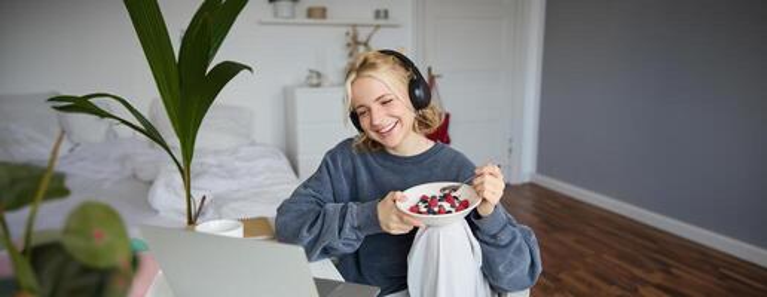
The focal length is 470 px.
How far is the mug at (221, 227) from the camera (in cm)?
98.1
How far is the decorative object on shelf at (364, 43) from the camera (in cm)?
354.7
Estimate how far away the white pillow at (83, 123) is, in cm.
259.0
